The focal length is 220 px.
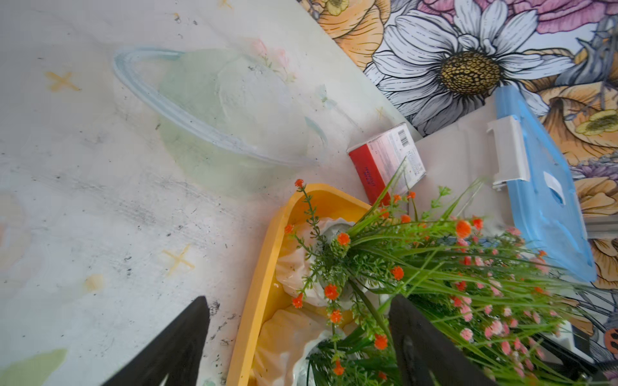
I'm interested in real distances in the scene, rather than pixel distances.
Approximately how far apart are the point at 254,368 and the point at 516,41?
0.569 m

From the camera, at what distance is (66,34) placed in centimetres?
20.6

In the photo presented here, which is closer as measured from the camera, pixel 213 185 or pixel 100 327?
pixel 100 327

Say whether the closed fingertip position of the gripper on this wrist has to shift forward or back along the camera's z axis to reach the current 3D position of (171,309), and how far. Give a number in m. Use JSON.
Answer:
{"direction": "forward", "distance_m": 0.110}

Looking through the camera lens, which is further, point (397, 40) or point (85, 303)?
point (397, 40)

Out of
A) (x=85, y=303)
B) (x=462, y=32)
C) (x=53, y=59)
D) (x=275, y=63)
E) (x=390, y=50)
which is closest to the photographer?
(x=85, y=303)

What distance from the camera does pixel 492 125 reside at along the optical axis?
321 millimetres

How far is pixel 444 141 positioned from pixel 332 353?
0.388 meters

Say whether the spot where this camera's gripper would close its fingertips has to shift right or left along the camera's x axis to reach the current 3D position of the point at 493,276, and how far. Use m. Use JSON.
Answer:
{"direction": "right", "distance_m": 0.191}

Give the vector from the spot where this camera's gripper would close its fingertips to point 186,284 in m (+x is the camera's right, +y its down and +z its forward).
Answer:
(-0.115, 0.041, 0.120)

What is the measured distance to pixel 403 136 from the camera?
0.400m

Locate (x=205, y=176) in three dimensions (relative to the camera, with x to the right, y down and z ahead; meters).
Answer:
(-0.110, -0.011, 0.245)

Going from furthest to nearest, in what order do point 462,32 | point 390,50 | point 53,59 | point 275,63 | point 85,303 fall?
point 390,50, point 462,32, point 275,63, point 53,59, point 85,303

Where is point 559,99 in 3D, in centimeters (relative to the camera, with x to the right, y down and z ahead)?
(46.9, -14.8, 39.5)

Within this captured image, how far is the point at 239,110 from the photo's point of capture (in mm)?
283

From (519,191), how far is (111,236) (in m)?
0.456

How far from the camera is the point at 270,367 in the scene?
203 millimetres

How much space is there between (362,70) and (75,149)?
48.5cm

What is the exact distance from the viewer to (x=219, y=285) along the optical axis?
230mm

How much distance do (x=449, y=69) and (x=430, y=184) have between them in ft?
0.697

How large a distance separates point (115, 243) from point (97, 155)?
0.077 m

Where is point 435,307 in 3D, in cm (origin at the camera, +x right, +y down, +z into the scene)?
(13.3, 11.3, 21.6)

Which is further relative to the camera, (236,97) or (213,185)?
(236,97)

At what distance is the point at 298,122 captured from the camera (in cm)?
33.2

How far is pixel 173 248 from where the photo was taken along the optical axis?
0.707 ft

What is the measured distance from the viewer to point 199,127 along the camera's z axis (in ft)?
0.826

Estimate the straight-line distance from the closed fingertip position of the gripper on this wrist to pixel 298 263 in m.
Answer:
0.129
